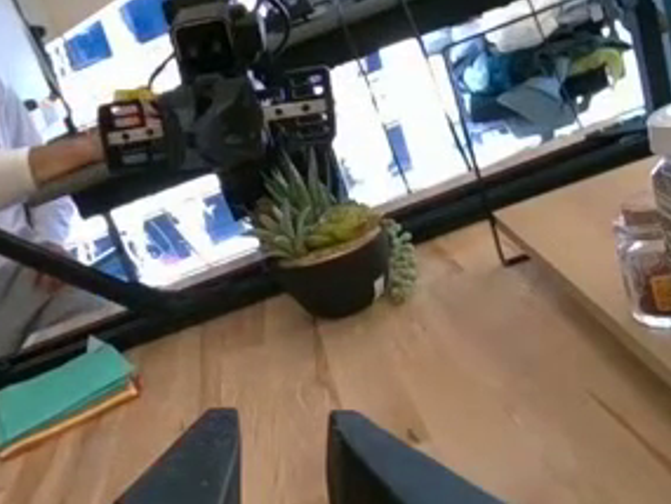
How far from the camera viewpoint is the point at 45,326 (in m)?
0.819

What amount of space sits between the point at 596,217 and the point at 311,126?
0.698 ft

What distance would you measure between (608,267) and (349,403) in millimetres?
179

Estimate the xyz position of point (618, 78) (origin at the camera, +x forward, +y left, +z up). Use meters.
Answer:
(3.089, -1.032, 0.637)

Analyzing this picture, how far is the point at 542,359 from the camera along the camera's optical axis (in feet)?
1.617

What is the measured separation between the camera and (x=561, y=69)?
9.971 ft

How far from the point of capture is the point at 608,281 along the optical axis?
0.465 m

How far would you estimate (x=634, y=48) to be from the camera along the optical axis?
2.742m

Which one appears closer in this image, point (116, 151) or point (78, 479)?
point (78, 479)

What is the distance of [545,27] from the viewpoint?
307.2cm

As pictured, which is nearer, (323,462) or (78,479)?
(323,462)

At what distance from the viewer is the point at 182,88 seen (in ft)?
1.907

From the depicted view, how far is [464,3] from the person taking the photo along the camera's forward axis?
1091 mm

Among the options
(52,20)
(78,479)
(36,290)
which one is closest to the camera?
(78,479)

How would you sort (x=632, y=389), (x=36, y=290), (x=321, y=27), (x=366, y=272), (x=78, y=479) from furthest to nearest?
(x=321, y=27) > (x=36, y=290) > (x=366, y=272) > (x=78, y=479) > (x=632, y=389)

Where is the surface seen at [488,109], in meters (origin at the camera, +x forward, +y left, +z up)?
(3.153, -0.579, 0.549)

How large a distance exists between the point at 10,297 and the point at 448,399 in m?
0.527

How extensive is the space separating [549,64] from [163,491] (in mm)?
3166

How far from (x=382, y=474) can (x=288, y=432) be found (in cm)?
43.1

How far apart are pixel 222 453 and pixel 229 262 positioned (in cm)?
77.0

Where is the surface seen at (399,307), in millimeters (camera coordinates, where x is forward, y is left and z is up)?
(638, -50, -46)

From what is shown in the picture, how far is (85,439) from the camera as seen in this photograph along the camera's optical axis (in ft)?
1.934
